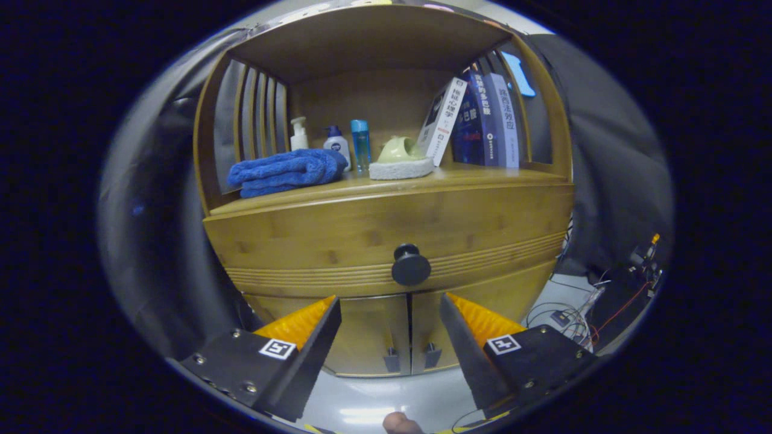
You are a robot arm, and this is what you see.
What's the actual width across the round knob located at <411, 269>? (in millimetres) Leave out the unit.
37
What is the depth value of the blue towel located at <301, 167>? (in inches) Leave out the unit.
9.2
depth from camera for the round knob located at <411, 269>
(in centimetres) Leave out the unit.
19.0
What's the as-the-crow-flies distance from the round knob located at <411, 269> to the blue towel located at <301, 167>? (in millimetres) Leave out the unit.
200
